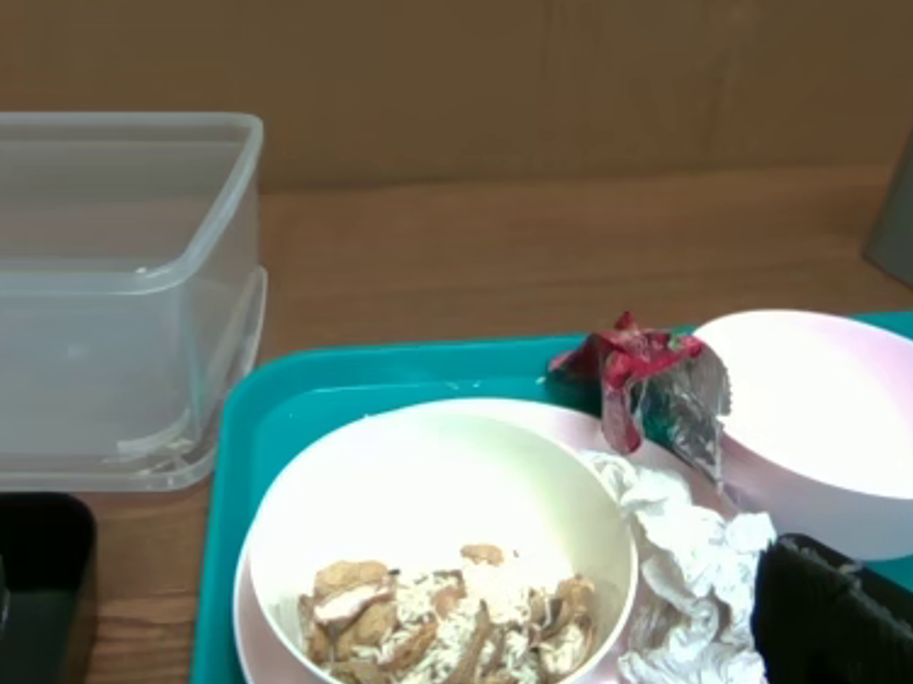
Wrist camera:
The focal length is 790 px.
Which is farther from the tips of the gripper's fingers, the crumpled tissue located at x=702, y=573 or the empty white bowl located at x=848, y=429?
Answer:
the empty white bowl
Will moving the gripper forward by 30 cm undershoot the red wrapper located at x=643, y=373 at the fingertips? (yes/no)
Answer:
no
Based on this photo, does the red wrapper located at x=643, y=373 appear left of the end effector? (yes/no)
Answer:
no
is the red wrapper located at x=643, y=373 down or up from the crumpled tissue located at x=702, y=573 in the frame
Answer:
up
